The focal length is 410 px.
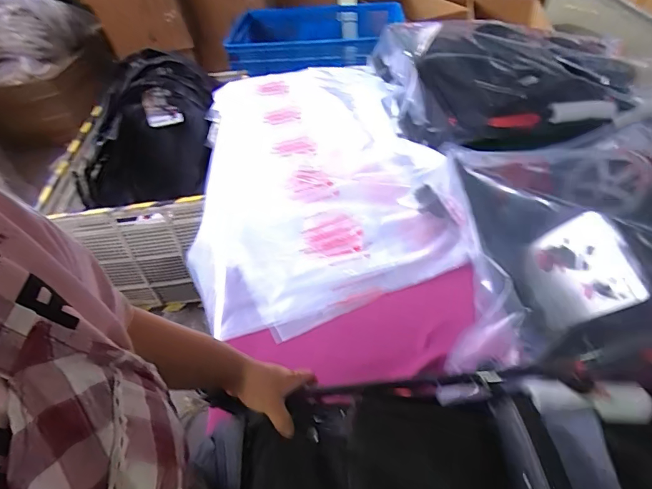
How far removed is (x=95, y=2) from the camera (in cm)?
161.0

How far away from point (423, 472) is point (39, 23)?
2.031 metres

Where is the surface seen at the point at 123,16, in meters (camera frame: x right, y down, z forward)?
(-0.822, -0.923, 1.680)

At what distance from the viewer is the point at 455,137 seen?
3.423 ft

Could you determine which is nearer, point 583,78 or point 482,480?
point 482,480

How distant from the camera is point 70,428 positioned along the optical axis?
0.739 feet

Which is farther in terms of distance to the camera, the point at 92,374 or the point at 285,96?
the point at 285,96

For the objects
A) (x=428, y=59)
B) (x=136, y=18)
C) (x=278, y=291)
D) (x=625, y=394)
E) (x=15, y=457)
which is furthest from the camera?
(x=136, y=18)

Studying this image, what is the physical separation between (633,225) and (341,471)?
0.515 metres

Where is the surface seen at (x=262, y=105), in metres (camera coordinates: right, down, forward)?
(-0.198, -0.434, 1.293)

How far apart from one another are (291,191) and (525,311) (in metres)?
0.594

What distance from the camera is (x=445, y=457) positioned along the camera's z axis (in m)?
0.455

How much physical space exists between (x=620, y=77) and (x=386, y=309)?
0.808m

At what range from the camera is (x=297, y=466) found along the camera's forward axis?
54.9 cm

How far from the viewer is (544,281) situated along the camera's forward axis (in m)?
0.608

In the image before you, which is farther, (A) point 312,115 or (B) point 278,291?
(A) point 312,115

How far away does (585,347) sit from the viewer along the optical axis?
0.598 metres

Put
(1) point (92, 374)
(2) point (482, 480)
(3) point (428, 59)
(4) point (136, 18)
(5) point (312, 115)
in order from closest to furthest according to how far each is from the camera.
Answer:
(1) point (92, 374), (2) point (482, 480), (3) point (428, 59), (5) point (312, 115), (4) point (136, 18)

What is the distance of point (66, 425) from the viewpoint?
224mm

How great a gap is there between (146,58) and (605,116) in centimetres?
138.2

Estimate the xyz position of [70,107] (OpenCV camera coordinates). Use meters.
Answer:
(-1.125, -0.603, 1.823)

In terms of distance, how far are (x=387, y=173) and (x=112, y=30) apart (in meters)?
1.473

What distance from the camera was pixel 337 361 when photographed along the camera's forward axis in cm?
74.4
